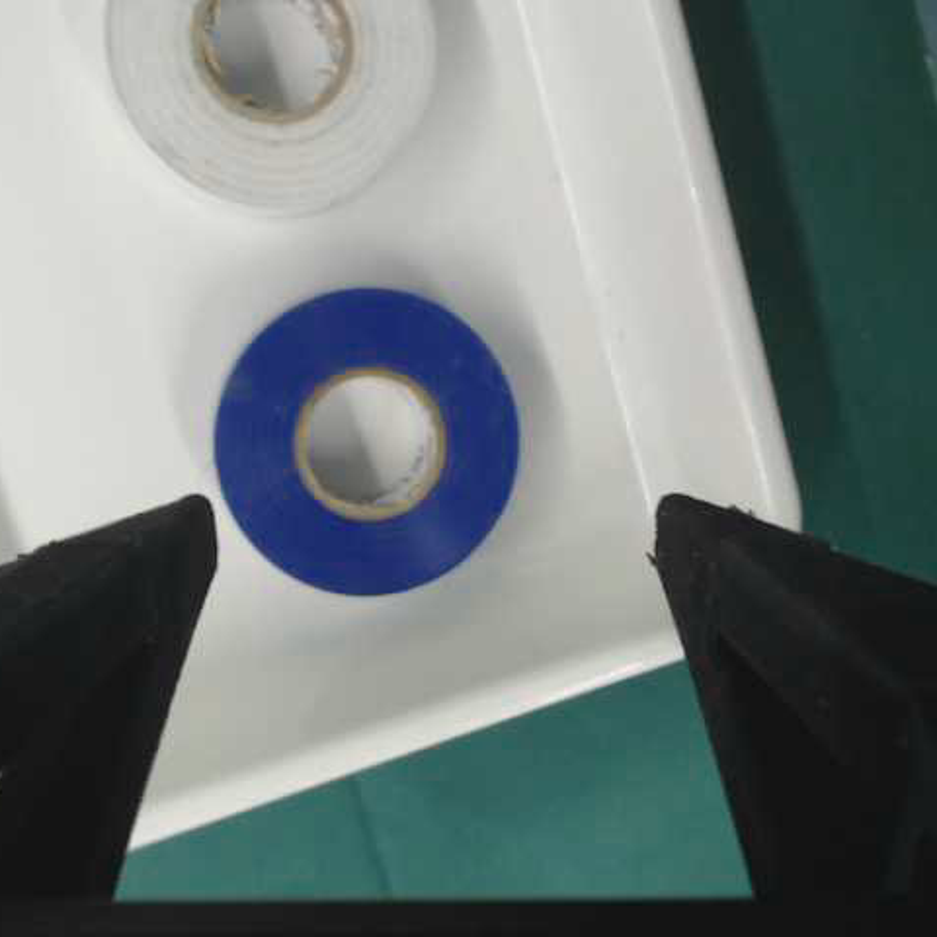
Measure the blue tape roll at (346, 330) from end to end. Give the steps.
Real span ≈ 7.4 cm
Opposite edges: (366, 289), (366, 594)
Span in pixels = 594 − 289 = 305 px
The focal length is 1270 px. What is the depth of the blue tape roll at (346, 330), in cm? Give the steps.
Distance = focal length × real span ÷ span in pixels = 1270 × 7.4 ÷ 305 = 30.8 cm
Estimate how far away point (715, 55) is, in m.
0.336
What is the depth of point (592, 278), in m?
0.333
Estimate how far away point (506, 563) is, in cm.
33.5
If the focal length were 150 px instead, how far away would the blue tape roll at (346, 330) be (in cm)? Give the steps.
Distance = focal length × real span ÷ span in pixels = 150 × 7.4 ÷ 305 = 3.6 cm
